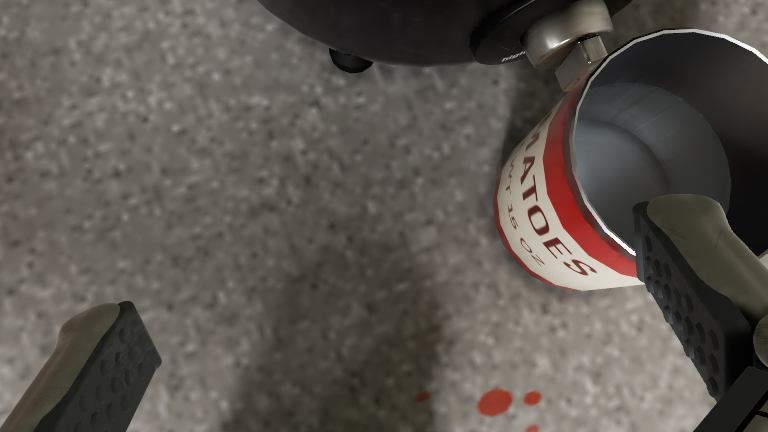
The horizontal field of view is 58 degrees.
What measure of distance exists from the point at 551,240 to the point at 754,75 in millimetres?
81

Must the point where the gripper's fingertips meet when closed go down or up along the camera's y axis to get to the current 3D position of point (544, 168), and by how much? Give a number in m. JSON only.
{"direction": "up", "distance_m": 0.028}

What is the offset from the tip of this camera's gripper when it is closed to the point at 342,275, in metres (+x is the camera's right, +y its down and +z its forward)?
(-0.017, 0.013, 0.171)

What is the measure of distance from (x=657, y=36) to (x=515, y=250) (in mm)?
111

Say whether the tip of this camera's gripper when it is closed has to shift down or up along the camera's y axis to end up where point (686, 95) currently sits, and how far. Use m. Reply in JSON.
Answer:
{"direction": "up", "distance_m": 0.056}

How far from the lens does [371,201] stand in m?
0.305

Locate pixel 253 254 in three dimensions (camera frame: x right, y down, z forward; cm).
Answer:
(-5.7, 1.7, 30.0)

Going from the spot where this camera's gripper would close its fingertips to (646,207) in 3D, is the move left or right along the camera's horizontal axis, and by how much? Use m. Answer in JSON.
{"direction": "right", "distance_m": 0.045}

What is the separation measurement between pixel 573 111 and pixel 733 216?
0.082m

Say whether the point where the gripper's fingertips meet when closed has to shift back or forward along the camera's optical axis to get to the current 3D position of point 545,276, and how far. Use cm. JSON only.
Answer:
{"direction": "forward", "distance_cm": 15.7}

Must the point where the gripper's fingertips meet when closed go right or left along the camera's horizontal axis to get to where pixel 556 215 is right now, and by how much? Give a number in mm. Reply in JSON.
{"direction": "right", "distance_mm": 56}

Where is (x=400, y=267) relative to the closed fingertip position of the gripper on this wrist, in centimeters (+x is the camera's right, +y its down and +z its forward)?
(0.8, 1.0, 17.3)

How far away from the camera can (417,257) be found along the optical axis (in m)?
0.302

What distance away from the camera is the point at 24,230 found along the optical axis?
297mm

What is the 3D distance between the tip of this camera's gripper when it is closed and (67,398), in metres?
0.056

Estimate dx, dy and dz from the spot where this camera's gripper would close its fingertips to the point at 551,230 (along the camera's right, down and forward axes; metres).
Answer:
(0.057, -0.008, 0.104)

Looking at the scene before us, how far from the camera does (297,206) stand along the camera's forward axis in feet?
0.995

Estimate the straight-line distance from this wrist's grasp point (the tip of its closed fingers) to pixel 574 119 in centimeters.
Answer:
9.8

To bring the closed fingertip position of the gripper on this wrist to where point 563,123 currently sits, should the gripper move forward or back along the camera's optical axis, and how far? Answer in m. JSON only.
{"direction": "forward", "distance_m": 0.077}

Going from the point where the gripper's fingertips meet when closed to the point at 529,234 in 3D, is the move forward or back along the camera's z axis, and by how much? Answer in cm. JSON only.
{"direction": "forward", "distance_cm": 13.0}
